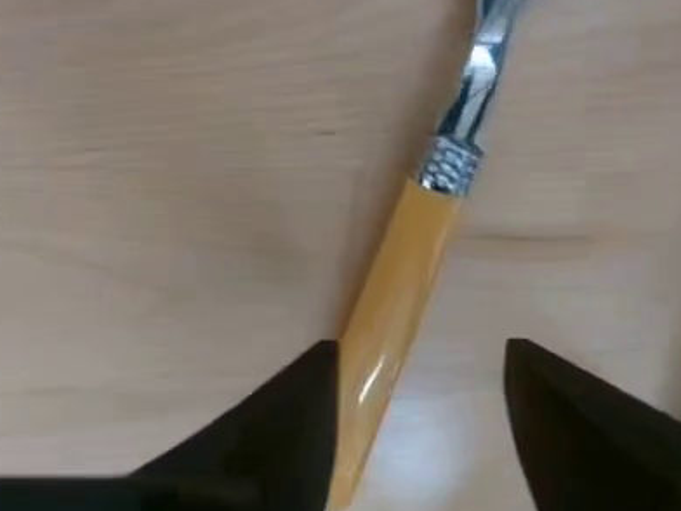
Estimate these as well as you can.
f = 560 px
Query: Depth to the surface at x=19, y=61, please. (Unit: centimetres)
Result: 9.1
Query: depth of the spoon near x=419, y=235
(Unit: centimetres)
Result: 11.9
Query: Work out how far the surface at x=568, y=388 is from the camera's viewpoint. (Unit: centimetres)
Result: 8.0
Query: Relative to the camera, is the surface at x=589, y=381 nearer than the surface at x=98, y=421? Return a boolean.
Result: true
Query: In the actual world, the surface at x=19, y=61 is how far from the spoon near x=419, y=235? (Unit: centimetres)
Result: 7.7
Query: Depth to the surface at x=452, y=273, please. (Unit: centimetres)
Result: 13.2
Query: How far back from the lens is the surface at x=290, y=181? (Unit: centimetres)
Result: 11.1
